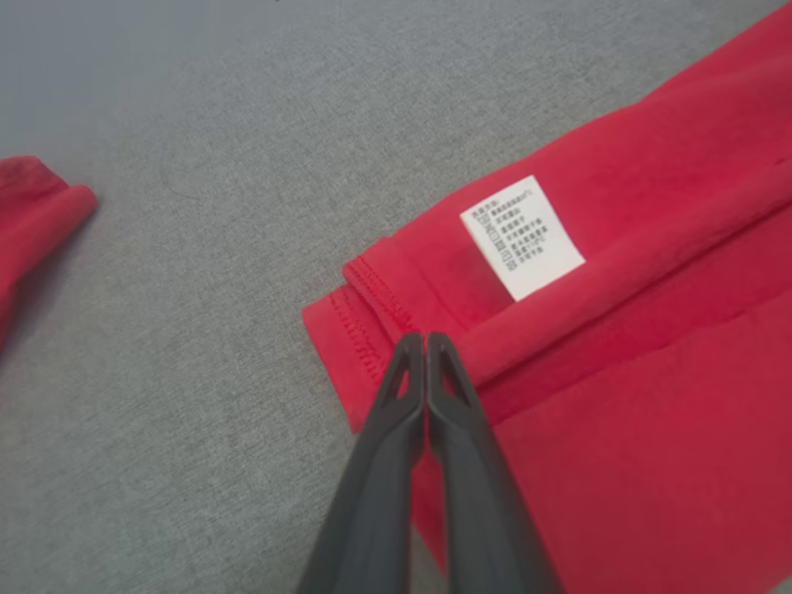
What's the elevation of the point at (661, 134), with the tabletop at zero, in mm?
about 15 mm

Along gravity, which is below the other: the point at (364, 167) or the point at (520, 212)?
the point at (364, 167)

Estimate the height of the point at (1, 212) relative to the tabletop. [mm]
about 24 mm

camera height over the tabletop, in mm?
about 136 mm

